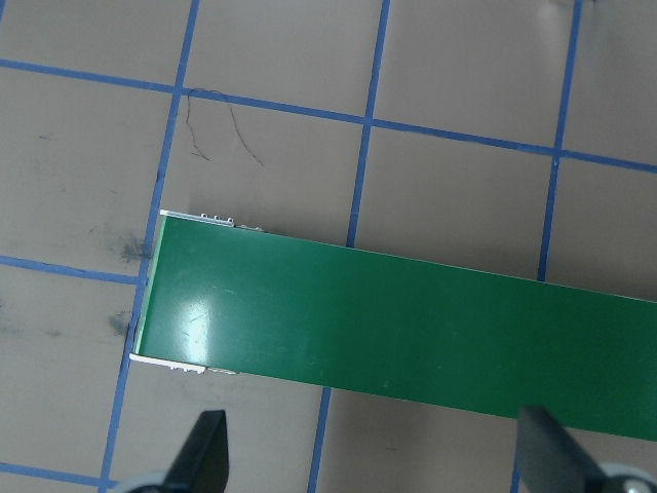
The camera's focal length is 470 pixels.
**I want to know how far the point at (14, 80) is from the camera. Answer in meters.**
0.586

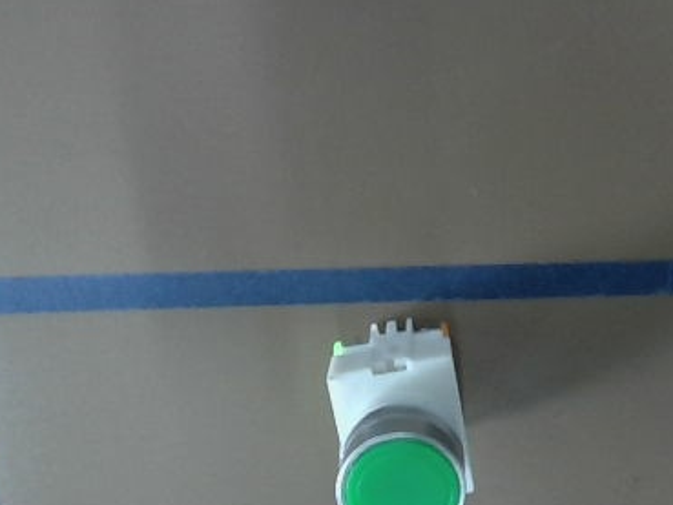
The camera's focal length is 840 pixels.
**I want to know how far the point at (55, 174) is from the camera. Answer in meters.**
0.226

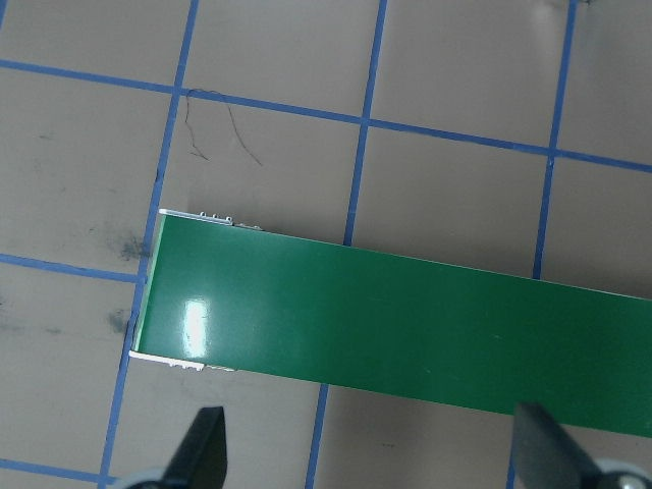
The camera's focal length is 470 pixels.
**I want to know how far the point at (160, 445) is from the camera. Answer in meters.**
0.556

